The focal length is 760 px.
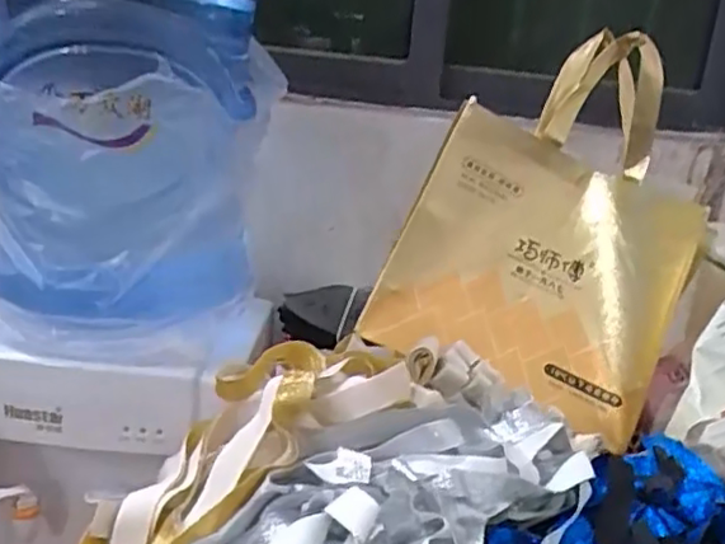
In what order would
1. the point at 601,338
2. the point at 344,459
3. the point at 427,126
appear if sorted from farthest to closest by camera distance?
the point at 427,126 → the point at 601,338 → the point at 344,459

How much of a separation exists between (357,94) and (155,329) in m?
0.551

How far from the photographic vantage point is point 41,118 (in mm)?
646

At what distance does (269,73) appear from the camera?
805mm

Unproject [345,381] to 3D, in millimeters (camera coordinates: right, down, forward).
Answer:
(-12, 80, 554)

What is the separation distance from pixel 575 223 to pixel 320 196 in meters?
0.334

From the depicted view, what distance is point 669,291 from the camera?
0.798 meters

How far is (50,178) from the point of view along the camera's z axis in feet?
2.161

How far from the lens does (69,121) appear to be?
0.651 meters

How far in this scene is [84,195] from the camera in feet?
2.180

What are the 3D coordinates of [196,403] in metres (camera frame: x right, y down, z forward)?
(-0.153, 0.121, 0.708)

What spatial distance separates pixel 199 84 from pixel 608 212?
19.55 inches

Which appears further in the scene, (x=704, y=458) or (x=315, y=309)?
(x=315, y=309)

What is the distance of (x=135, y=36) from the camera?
657 mm

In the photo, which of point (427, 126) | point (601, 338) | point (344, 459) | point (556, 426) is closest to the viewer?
point (344, 459)

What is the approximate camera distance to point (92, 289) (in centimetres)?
68.2

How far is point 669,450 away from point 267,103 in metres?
0.524

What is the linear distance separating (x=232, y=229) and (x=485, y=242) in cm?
29.3

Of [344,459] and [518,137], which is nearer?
[344,459]

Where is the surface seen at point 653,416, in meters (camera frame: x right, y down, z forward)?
(0.317, 0.157, 0.821)

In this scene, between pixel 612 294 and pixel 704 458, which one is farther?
pixel 612 294

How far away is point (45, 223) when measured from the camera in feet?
2.217

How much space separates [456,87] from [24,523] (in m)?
0.805
